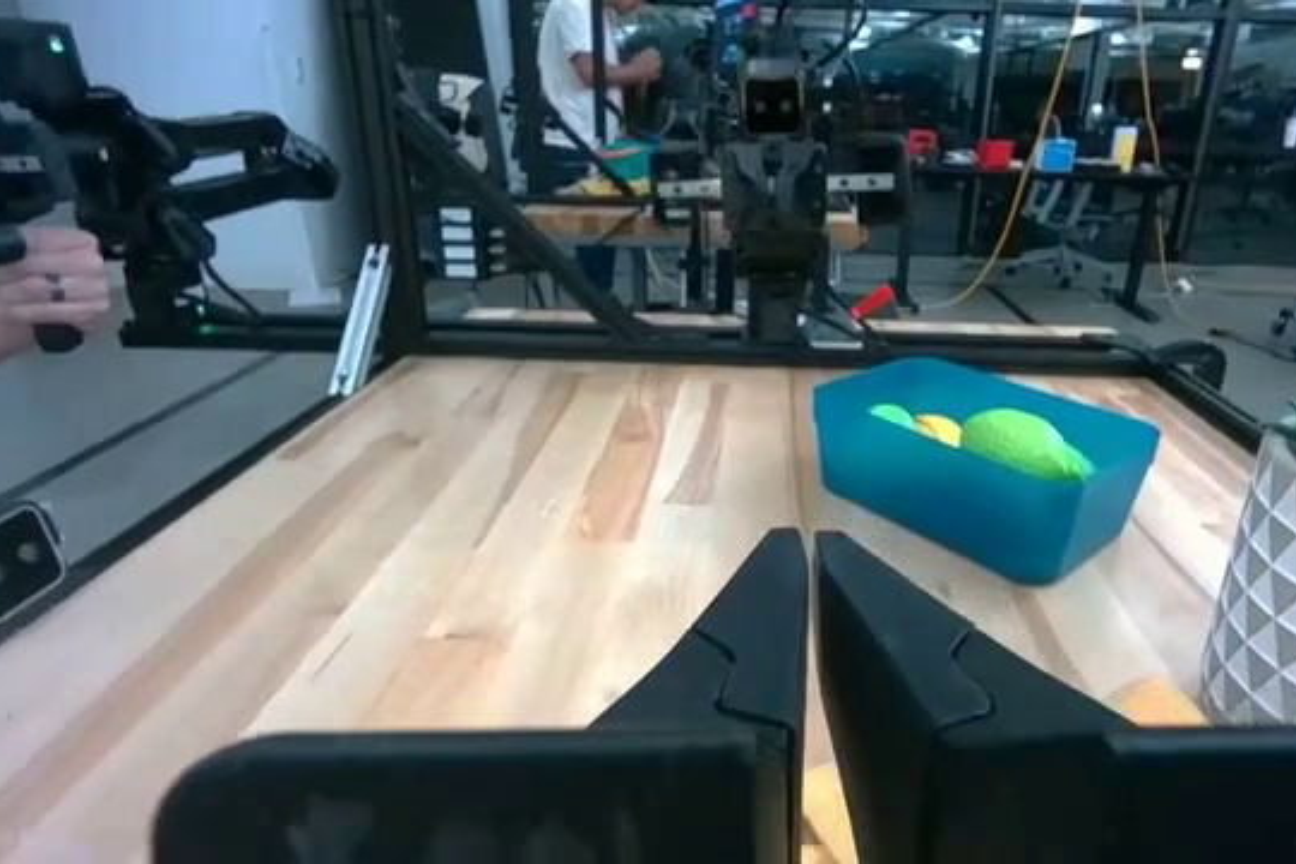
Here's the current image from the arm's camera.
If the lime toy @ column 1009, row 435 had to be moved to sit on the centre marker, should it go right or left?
Left.
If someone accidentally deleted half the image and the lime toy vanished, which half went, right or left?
Right.
